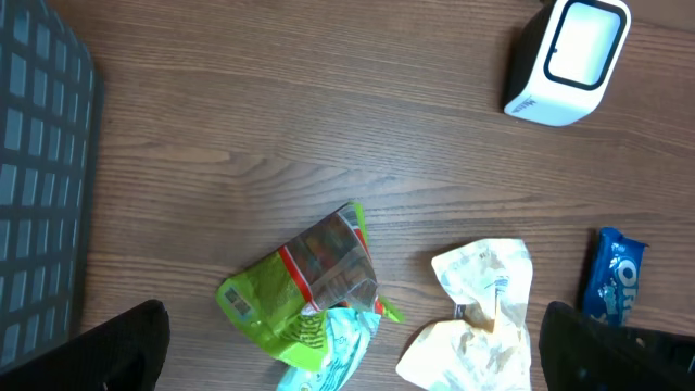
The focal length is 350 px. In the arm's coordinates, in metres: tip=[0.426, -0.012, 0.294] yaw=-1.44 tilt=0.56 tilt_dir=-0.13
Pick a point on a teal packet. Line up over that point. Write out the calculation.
Teal packet: at (351, 325)
Spot straight below the gripper: (305, 251)
Gap right in the picture ≈ 0.044 m
Gap up in the picture ≈ -0.069 m
Picture right, in the arm's axes = (cos(yaw), sin(yaw)) = (cos(-1.44), sin(-1.44)) = (0.130, -0.991)
Picture up, in the arm's axes = (-sin(yaw), cos(yaw)) = (0.991, 0.130)
Move = gap right × picture right + gap up × picture up = 0.044 × (0.130, -0.991) + (-0.069) × (0.991, 0.130) = (-0.063, -0.053) m
Target = tip + move = (0.426, -0.012) + (-0.063, -0.053) = (0.363, -0.065) m
Distance to move = √((-0.063)² + (-0.053)²) = 0.082 m
Already lined up (within 0.02 m)? 0.082 ≥ 0.02, so no
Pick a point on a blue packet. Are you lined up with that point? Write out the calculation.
Blue packet: at (611, 288)
Spot straight below the gripper: (305, 251)
Gap right in the picture ≈ 0.357 m
Gap up in the picture ≈ -0.044 m
Picture right, in the arm's axes = (cos(yaw), sin(yaw)) = (cos(-1.44), sin(-1.44)) = (0.130, -0.991)
Picture up, in the arm's axes = (-sin(yaw), cos(yaw)) = (0.991, 0.130)
Move = gap right × picture right + gap up × picture up = 0.357 × (0.130, -0.991) + (-0.044) × (0.991, 0.130) = (0.003, -0.360) m
Target = tip + move = (0.426, -0.012) + (0.003, -0.360) = (0.429, -0.372) m
Distance to move = √(0.003² + (-0.360)²) = 0.360 m
Lined up (within 0.02 m)? 0.360 ≥ 0.02, so no
